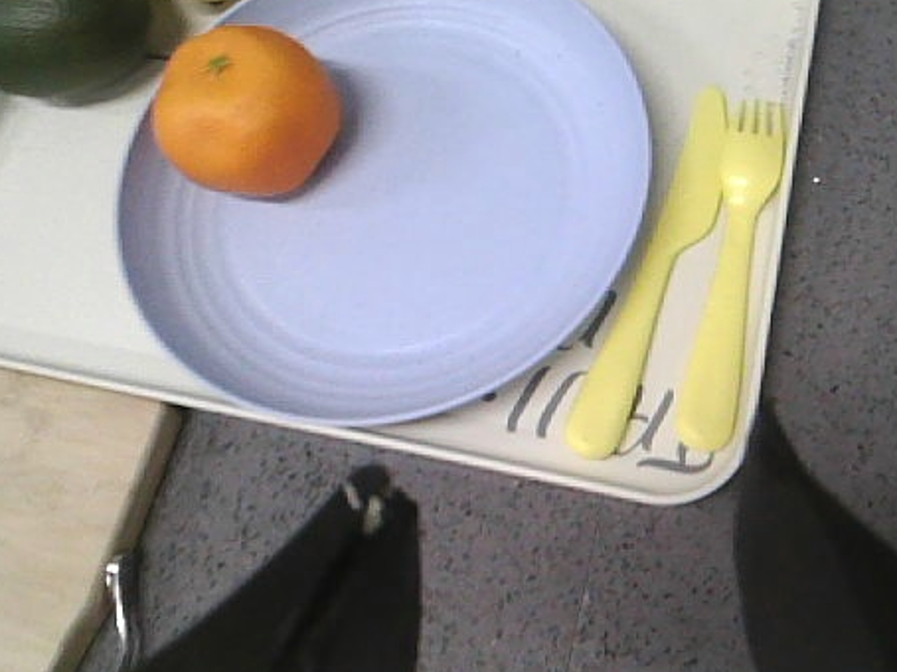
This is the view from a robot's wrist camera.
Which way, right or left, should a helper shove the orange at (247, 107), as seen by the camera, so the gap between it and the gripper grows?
left
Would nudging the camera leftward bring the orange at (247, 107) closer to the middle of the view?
yes
